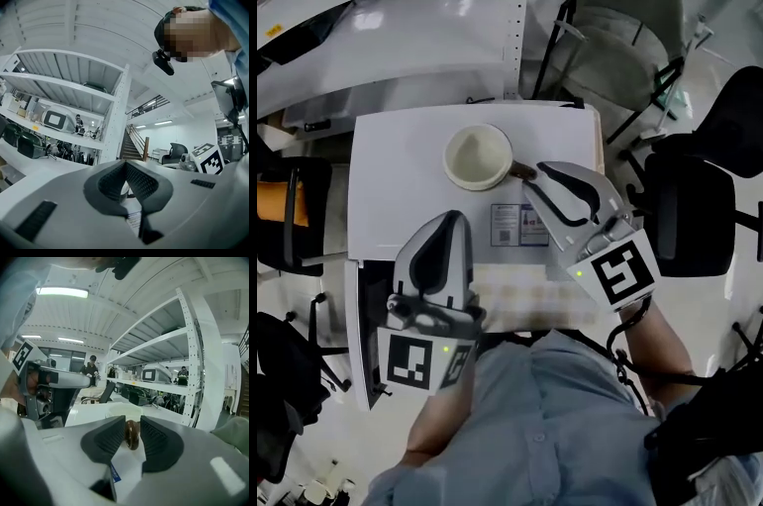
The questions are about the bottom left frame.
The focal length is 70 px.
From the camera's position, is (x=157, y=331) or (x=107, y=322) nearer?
(x=157, y=331)

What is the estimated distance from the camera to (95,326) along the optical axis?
7.625 ft

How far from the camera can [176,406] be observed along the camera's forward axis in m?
1.045

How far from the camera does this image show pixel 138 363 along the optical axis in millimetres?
1631

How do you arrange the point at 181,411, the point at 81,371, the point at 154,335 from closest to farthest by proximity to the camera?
the point at 181,411 → the point at 154,335 → the point at 81,371

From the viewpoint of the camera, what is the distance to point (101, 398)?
120.5cm

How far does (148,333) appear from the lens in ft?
3.411

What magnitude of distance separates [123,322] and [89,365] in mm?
1756

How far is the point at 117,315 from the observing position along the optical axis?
172.3cm

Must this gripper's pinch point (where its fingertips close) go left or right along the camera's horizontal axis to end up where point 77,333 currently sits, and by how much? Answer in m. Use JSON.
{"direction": "left", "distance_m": 2.096}

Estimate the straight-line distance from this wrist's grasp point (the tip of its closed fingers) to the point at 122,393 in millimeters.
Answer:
1483

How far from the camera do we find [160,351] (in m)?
0.823

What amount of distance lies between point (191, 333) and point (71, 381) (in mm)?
611

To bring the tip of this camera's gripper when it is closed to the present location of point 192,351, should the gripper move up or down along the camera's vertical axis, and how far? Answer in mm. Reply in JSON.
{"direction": "up", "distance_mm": 225}

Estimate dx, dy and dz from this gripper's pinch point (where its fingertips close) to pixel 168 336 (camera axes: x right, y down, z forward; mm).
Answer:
(325, -408, 344)

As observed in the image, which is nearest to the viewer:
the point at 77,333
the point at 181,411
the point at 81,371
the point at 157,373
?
the point at 157,373

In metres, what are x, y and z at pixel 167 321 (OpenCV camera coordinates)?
(0.533, -0.787, 0.685)

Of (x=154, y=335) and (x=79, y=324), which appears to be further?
(x=79, y=324)

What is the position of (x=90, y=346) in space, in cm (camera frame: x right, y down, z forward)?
(-222.5, -224.1, 434.9)

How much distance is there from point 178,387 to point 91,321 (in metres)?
3.072

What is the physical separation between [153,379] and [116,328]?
2.632 meters

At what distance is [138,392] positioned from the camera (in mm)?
1124

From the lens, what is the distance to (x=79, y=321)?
1959mm

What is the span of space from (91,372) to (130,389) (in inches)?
54.58

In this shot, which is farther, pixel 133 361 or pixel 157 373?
pixel 133 361

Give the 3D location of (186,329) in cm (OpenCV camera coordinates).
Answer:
(39.9, -34.8, 31.9)

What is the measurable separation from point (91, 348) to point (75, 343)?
1149mm
